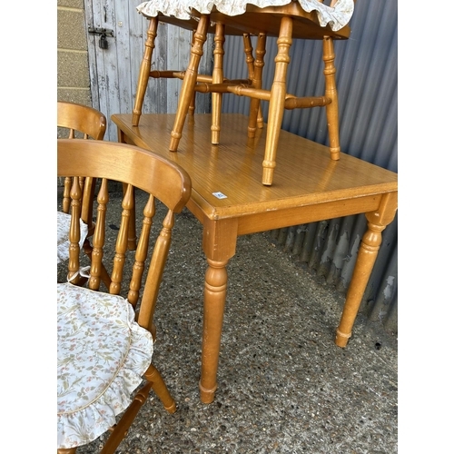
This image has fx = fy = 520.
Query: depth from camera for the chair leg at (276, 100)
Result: 1.15 m.
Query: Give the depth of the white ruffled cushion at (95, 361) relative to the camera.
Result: 1.01 m.
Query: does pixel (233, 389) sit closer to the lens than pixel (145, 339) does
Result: No.
